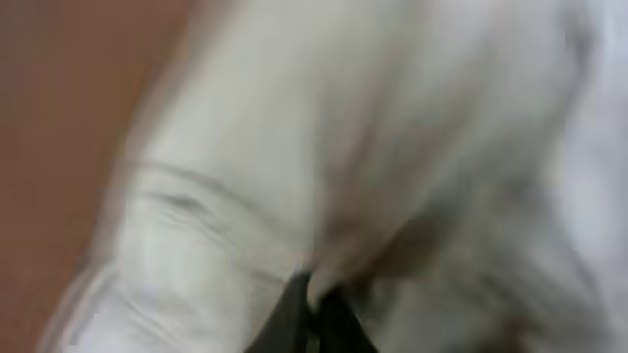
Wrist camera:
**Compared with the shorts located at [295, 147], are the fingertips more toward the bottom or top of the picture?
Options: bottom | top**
bottom

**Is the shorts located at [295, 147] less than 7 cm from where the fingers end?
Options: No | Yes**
No

